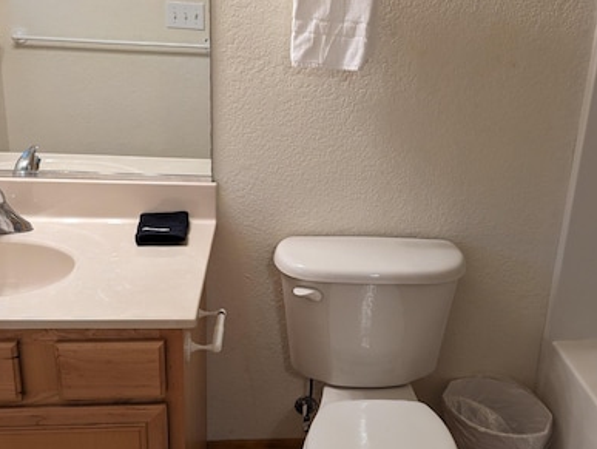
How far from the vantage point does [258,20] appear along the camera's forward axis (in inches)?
66.3

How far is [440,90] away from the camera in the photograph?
1753 millimetres

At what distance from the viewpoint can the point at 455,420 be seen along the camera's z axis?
6.43 feet

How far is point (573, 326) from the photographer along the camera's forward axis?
1.97 metres

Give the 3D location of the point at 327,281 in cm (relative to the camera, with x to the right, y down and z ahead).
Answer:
(7, 14, 172)

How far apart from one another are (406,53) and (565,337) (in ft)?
3.05

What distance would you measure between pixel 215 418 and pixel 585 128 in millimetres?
1313

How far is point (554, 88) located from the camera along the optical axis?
1.75 m

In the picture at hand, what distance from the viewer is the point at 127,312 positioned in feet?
4.48

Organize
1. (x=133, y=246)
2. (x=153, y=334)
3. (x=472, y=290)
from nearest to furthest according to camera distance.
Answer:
(x=153, y=334)
(x=133, y=246)
(x=472, y=290)

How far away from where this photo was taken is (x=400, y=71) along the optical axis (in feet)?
5.70

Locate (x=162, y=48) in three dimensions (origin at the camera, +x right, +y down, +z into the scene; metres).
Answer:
(-0.32, -0.42, 1.74)

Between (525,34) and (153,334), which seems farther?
(525,34)

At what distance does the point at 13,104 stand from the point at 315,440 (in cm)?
108

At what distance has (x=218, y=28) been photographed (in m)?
1.69

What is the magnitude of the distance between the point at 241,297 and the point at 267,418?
414 millimetres

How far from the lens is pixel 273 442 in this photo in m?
2.15

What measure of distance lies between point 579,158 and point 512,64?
30 cm

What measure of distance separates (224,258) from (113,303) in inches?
21.5

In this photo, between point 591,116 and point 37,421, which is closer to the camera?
point 37,421

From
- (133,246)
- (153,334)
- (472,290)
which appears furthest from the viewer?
(472,290)

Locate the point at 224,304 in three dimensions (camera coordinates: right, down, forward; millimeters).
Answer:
(-198, 217, 1966)

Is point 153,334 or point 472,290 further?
point 472,290
